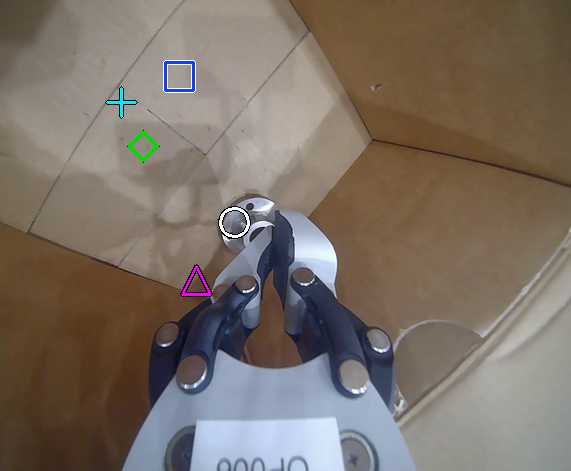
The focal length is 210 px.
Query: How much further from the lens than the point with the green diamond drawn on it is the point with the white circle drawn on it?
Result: roughly 45 mm
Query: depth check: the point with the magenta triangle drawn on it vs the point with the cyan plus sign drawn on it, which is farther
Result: the point with the magenta triangle drawn on it
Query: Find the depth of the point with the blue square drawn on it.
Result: roughly 130 mm
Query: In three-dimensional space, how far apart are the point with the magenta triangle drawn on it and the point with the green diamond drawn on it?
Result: roughly 125 mm
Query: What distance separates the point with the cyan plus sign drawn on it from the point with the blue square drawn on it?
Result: roughly 38 mm
